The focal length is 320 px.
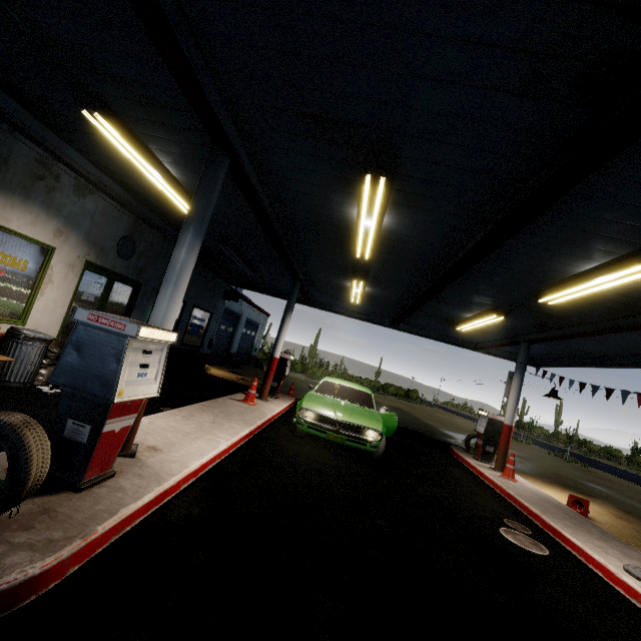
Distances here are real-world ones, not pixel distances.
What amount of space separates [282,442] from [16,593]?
511 centimetres

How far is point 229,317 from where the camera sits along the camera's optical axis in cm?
1834

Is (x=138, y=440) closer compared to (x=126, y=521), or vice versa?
(x=126, y=521)

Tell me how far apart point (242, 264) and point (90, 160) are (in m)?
4.71

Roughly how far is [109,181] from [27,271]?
239 centimetres

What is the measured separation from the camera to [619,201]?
11.0ft

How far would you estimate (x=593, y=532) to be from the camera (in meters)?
6.00

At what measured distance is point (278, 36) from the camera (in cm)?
262

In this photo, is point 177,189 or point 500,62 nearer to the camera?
point 500,62

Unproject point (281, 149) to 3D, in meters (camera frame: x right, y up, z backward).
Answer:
(-0.49, 2.18, -4.10)

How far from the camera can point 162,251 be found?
30.6ft

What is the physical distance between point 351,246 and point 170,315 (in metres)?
4.00

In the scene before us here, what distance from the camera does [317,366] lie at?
70688mm

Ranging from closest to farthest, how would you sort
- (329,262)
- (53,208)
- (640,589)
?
1. (640,589)
2. (53,208)
3. (329,262)

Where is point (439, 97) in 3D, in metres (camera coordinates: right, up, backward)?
(1.02, 1.91, -2.75)

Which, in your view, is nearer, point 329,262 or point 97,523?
point 97,523

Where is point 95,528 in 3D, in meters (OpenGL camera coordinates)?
(-1.69, -1.57, -2.41)

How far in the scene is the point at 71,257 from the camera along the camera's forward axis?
21.5 feet

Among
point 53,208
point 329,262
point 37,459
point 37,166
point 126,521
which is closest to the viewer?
point 37,459

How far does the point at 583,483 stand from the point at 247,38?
55.5 ft

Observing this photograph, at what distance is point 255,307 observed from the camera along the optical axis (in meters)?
21.7

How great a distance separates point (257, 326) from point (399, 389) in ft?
109

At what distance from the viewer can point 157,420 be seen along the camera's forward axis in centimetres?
526
